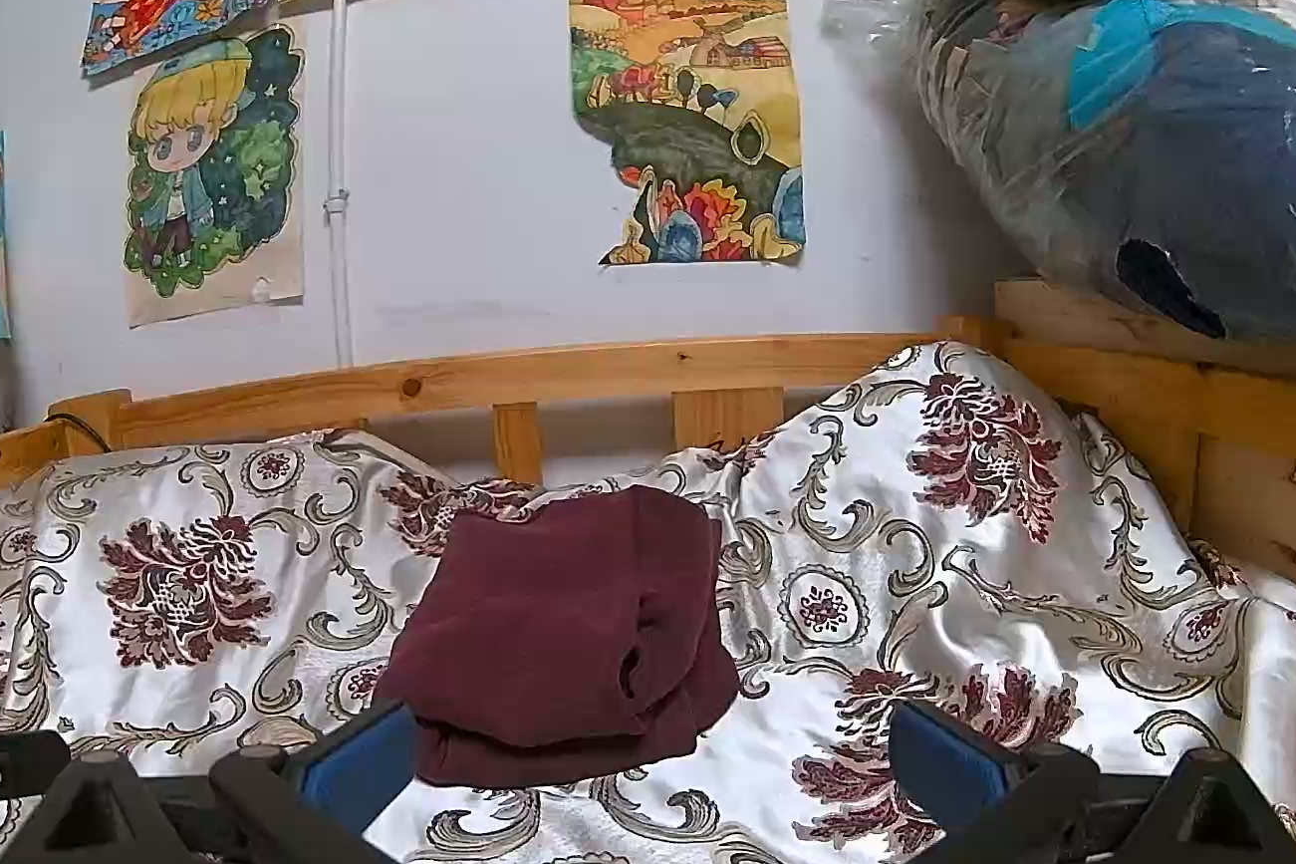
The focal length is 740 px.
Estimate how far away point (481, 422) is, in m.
0.78
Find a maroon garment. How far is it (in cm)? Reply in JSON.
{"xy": [559, 648], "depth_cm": 40.4}
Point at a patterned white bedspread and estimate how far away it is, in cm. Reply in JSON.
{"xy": [935, 535], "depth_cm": 52.9}
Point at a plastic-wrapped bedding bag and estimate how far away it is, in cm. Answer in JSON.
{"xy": [1201, 153], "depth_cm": 33.5}
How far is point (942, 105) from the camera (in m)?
0.64
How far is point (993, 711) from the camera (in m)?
0.38
